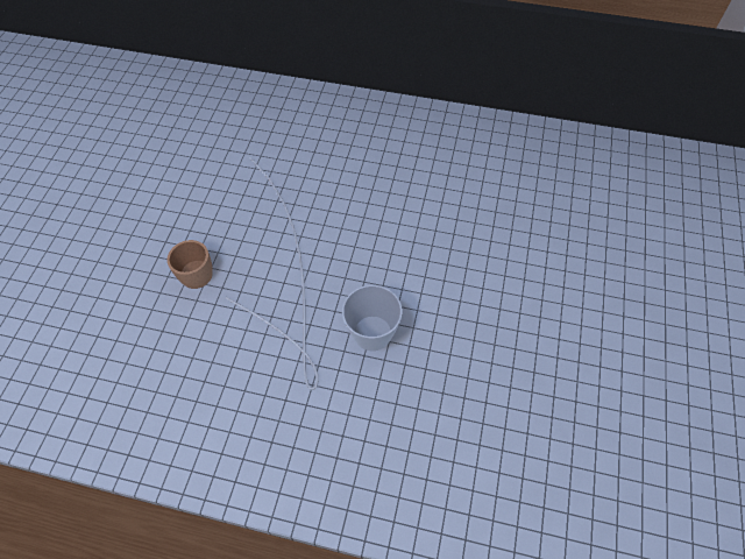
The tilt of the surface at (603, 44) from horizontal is 90°.
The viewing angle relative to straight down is 31°.
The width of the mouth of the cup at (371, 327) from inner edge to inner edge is 3.2 inches.
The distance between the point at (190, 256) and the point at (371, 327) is 12.4 inches.
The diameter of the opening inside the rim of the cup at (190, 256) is 2.2 inches.
